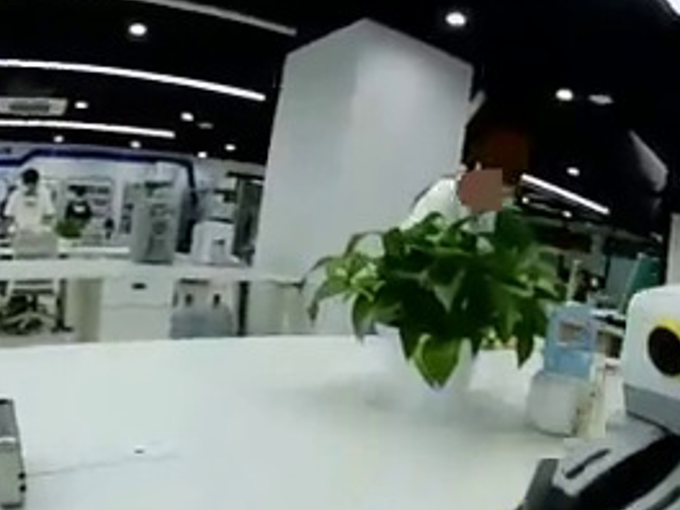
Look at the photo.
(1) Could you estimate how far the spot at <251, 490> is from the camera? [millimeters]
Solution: Estimated at 489 mm.
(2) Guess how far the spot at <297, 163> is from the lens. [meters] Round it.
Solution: About 3.50 m.
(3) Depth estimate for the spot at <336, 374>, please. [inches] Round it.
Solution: I'd estimate 39 in.
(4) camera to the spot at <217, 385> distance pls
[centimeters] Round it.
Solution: It's 84 cm away.
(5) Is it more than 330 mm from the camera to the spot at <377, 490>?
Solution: Yep
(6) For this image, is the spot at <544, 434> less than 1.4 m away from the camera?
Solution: Yep
